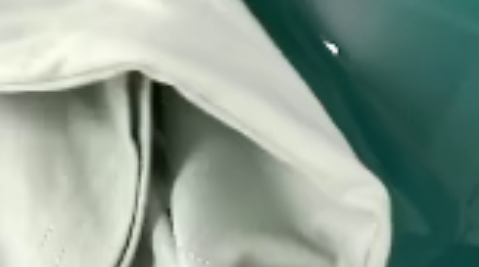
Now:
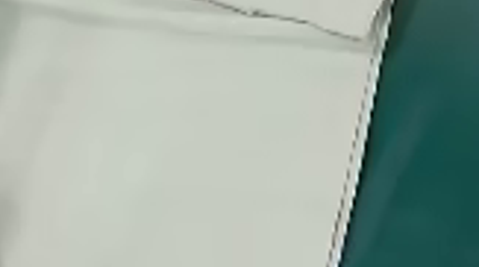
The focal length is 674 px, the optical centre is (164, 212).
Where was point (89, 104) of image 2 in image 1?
out of view
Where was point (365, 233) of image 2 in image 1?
out of view
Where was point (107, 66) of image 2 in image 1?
out of view
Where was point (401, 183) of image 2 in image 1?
out of view
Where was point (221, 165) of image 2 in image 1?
out of view
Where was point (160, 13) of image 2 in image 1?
out of view
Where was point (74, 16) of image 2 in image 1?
out of view
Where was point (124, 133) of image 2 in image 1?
out of view
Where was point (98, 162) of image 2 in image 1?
out of view
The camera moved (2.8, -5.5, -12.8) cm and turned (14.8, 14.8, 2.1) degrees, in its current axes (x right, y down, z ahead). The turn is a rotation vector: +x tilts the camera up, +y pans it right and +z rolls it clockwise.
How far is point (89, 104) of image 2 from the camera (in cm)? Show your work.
Match in image 1: out of view, so can't triangulate
Estimated depth: about 48.0 cm
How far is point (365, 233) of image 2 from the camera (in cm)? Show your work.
Match in image 1: out of view, so can't triangulate
Estimated depth: about 42.4 cm
